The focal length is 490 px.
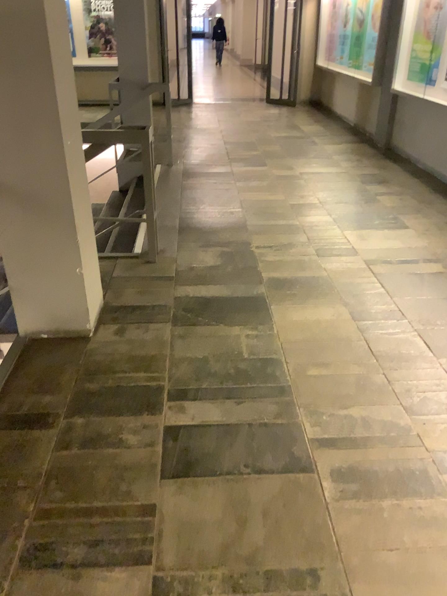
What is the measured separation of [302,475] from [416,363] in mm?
973

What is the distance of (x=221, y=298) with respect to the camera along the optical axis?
304 centimetres

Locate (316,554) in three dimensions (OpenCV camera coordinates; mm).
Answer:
(295, 822, 1548)

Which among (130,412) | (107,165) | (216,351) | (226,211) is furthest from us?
(226,211)

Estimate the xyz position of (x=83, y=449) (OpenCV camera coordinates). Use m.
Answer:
(-0.54, 0.62, 1.94)

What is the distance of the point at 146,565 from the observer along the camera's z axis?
59.8 inches

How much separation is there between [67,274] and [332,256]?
196 cm

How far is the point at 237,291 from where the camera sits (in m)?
3.12

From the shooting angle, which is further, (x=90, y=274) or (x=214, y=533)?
(x=90, y=274)

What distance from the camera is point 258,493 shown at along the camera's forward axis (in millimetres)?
1756

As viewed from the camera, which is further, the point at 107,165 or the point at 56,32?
the point at 107,165

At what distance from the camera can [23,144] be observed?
2174mm

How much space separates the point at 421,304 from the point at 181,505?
1.96 metres

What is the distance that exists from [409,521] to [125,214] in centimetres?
369

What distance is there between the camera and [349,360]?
249cm

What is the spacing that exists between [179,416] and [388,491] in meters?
0.87

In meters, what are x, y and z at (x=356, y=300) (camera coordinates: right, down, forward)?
(0.82, 0.05, 3.05)

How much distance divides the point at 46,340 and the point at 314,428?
1455mm

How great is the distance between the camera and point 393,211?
14.9 ft

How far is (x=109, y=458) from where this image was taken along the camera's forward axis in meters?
1.90

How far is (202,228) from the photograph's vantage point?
4109 millimetres

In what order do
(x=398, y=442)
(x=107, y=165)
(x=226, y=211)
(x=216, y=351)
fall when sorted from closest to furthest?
(x=398, y=442) < (x=216, y=351) < (x=107, y=165) < (x=226, y=211)

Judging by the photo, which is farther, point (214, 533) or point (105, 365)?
point (105, 365)
